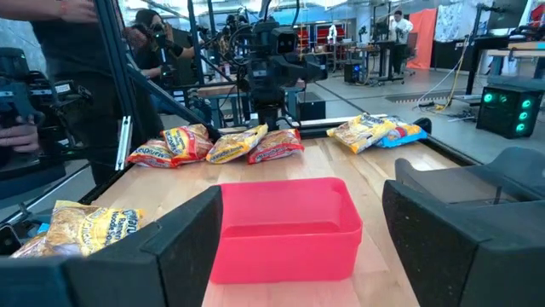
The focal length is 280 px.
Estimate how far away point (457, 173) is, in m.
0.398
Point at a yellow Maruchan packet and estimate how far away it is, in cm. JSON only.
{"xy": [233, 145], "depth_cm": 61.1}
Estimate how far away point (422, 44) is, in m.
4.463
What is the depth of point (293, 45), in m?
0.585
